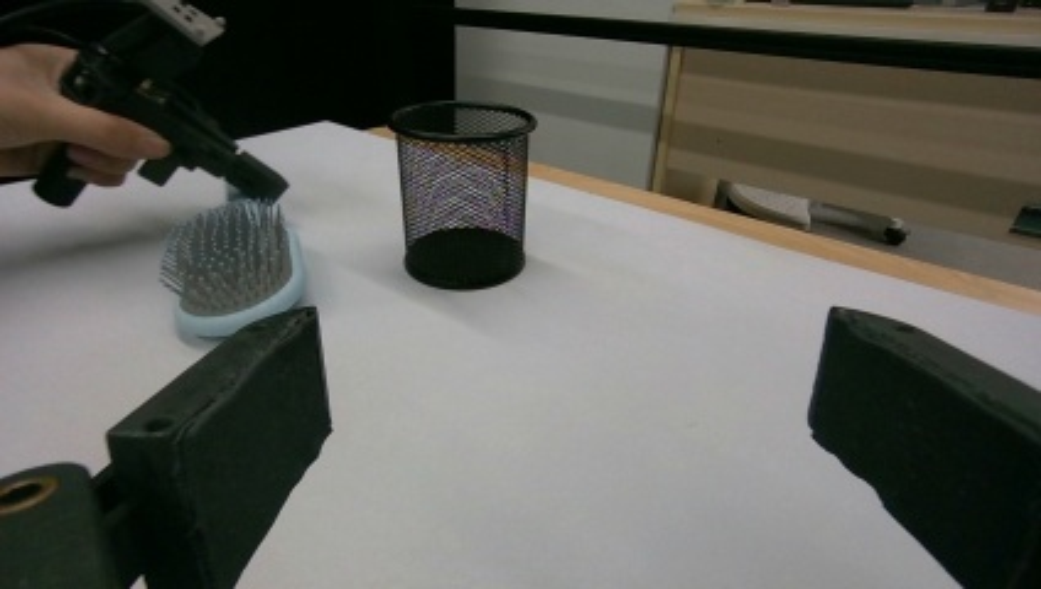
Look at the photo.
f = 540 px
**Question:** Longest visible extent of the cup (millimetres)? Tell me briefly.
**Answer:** around 122mm

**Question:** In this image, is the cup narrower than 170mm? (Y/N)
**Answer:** Y

